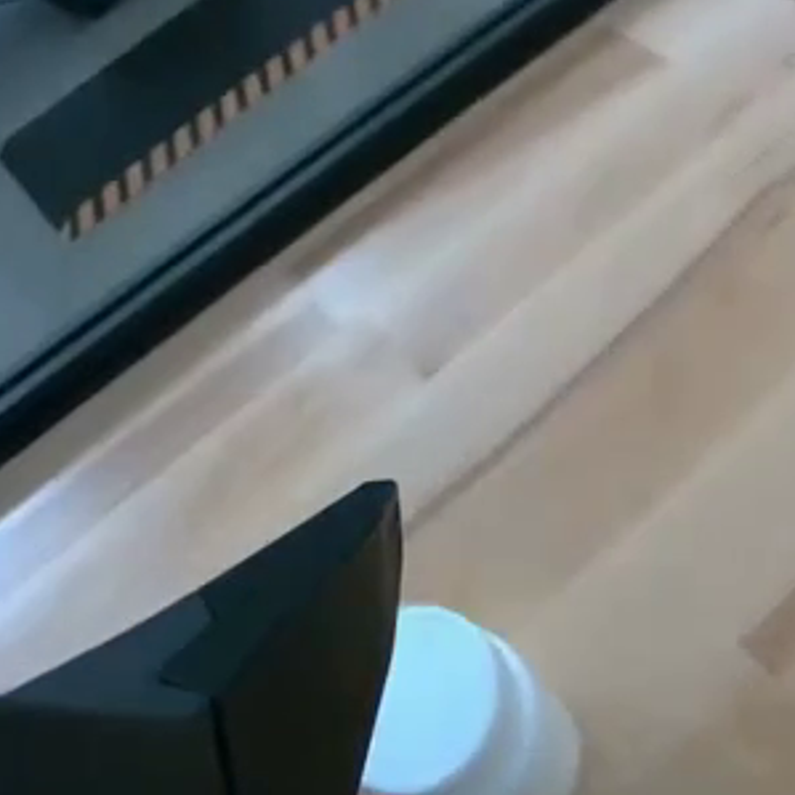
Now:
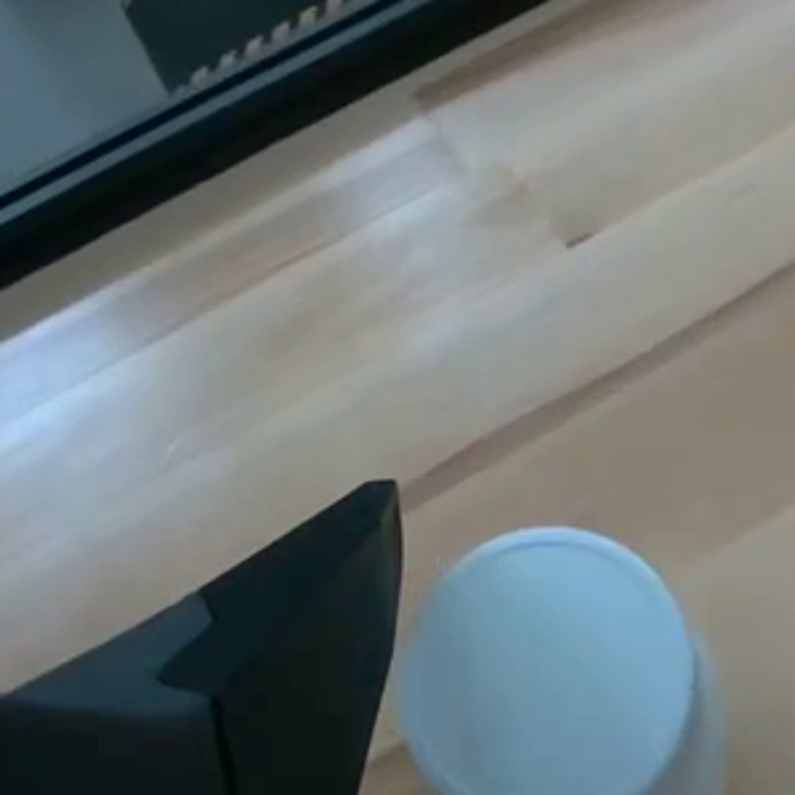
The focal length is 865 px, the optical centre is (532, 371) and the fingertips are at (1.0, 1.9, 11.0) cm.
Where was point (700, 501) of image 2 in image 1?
[540, 561]
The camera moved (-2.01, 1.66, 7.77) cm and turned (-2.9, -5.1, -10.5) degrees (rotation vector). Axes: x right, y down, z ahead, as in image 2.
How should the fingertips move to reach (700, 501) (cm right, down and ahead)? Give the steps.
Match in image 1: (540, 561)
Lens distortion: small
Corrected for the turn = (540, 561) rotated by (2.9, 5.1, 10.5) degrees = (586, 522)
Shift in x = 586 − 700 = -114 px
Pixels from centre = 586 − 532 = 54 px
Depth = (focal length × move right − pixels from centre × move ahead) / shift = (865 × (-2.01) − 54 × 7.77) / (-114) = (-1738.65 − 419.58) / (-114) = -2158.23 / (-114) = 18.9 cm
Right of the camera = (x − centre x) × depth / focal length = (700 − 532) × 18.9 / 865 = 3.7 cm
Down from the camera = (y − centre y) × depth / focal length = (501 − 371) × 18.9 / 865 = 2.8 cm
From the fingertips = (right, down, depth) − fingertips = (3.7, 2.8, 18.9) − (1.0, 1.9, 11.0) = (2.7, 0.9, 7.9) cm
Would the fingertips close on that exact spot? no
